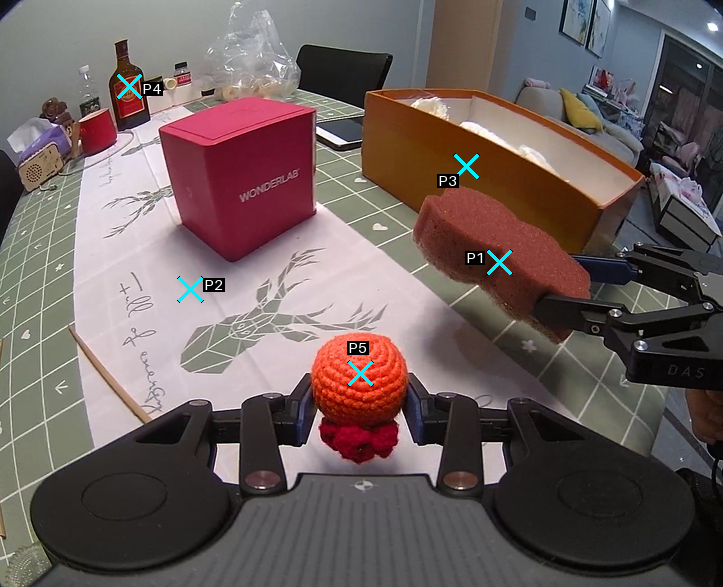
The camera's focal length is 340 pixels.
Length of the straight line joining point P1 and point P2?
Best guess: 24.8 cm.
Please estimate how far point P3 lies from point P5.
approx 24.5 cm
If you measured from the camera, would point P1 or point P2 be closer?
Point P1 is closer.
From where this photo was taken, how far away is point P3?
Point P3 sits about 28.7 cm away.
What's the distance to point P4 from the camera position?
Close to 55.9 cm.
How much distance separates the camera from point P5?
It's 12.2 cm away.
